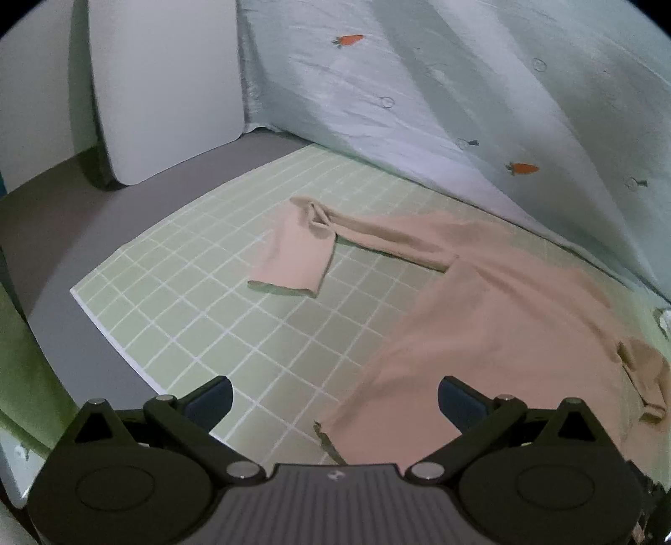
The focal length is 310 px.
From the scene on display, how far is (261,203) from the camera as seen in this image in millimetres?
478

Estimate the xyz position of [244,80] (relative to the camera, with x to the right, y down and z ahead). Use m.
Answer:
(-0.234, -0.572, 0.625)

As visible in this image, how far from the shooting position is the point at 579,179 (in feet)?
1.46

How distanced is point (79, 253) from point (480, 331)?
0.58 m

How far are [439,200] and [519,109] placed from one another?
0.26 m

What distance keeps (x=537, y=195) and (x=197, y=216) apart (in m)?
0.65

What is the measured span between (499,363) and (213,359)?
30.8 cm

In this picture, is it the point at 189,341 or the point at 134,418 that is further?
the point at 189,341

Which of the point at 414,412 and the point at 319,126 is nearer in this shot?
the point at 414,412

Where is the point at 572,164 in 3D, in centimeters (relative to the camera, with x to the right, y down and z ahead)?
(46.6, -27.5, 43.9)

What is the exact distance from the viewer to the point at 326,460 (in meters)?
0.24

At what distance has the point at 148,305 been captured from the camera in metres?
0.32

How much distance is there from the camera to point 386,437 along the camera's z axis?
25.4 cm

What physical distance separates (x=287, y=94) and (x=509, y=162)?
525mm

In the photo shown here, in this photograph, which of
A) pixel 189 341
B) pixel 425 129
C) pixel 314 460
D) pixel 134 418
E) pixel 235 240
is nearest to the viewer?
pixel 134 418

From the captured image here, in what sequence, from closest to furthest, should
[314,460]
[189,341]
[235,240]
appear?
[314,460]
[189,341]
[235,240]

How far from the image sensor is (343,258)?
408 mm

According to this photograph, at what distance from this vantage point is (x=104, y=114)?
37.4cm

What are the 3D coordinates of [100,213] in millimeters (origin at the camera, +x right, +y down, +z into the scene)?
(-431, -167, 435)

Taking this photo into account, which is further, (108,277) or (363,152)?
(363,152)

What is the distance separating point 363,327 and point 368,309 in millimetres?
27

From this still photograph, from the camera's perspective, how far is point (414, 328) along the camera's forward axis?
34.2cm

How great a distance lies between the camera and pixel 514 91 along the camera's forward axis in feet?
1.37
